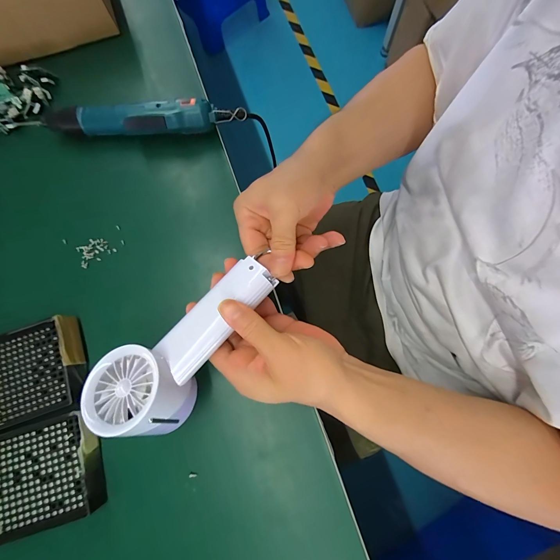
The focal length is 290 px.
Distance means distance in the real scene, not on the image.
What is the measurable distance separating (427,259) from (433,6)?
3.595 feet

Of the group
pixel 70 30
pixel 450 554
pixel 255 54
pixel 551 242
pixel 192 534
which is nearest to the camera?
pixel 551 242

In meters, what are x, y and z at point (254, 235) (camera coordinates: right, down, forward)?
(-0.024, -0.042, 0.274)

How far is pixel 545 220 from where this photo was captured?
209 mm

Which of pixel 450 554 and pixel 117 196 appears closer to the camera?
pixel 117 196

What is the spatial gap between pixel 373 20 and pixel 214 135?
1601 millimetres

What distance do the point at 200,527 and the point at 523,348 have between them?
1.293 ft

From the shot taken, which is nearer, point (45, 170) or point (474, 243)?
point (474, 243)

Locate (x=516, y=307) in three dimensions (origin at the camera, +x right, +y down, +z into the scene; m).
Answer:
(0.191, 0.022, 0.231)

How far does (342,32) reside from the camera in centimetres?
140.6

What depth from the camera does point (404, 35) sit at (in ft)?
3.45

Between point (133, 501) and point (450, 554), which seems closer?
point (133, 501)

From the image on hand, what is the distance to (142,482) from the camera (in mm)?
386

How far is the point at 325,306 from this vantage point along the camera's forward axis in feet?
1.51

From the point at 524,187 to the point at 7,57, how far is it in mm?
620

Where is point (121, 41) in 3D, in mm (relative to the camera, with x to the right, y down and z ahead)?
(-224, -338, 406)

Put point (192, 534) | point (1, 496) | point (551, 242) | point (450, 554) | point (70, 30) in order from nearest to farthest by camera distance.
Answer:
point (551, 242)
point (1, 496)
point (192, 534)
point (70, 30)
point (450, 554)

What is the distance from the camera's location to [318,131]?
28.7cm

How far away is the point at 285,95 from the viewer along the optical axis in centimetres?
171.9

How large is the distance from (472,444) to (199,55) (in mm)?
1663

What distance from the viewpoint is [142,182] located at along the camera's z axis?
14.10 inches

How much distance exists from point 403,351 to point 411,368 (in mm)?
26

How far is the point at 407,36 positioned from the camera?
104.7 centimetres
